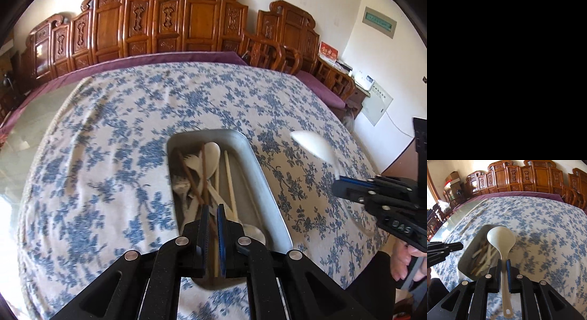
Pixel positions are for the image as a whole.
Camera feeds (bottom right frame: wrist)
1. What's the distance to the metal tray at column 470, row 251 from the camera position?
Approximately 252 millimeters
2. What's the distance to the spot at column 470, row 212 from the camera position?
Approximately 581 millimeters
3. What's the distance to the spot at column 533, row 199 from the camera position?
Approximately 513 millimeters
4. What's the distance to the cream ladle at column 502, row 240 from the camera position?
Approximately 121 millimeters
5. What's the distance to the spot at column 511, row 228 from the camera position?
Approximately 337 millimeters
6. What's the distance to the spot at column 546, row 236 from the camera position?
Approximately 275 millimeters
